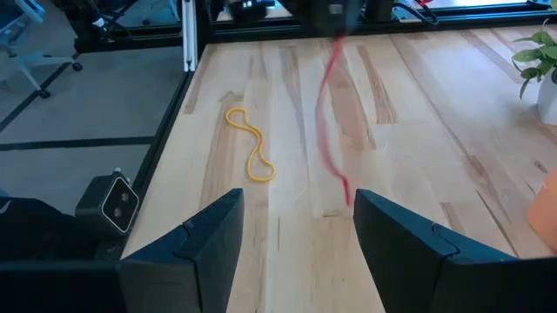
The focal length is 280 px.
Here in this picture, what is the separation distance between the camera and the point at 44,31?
2.592 metres

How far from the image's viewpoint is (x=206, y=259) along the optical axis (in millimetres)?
64

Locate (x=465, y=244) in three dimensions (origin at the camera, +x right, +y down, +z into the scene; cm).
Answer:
(4.4, 2.1, 6.6)

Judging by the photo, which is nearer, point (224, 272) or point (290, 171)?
point (224, 272)

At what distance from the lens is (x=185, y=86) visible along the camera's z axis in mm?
473

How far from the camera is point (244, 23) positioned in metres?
0.584

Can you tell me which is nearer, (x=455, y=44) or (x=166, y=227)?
(x=166, y=227)

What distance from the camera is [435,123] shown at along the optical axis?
0.374m

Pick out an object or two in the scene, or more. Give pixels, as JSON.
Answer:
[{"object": "red band", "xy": [322, 131]}]

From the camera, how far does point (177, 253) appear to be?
60 mm

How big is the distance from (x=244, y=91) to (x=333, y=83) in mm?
142

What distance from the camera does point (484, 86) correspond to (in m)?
0.425

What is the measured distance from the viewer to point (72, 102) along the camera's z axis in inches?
74.21

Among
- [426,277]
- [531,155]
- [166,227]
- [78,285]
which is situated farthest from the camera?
[531,155]

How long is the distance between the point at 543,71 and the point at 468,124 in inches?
3.62

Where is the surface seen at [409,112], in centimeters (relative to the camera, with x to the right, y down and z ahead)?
(18.4, -5.9, 39.3)

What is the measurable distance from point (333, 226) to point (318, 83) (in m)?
0.261

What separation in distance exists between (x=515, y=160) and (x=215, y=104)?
0.392m
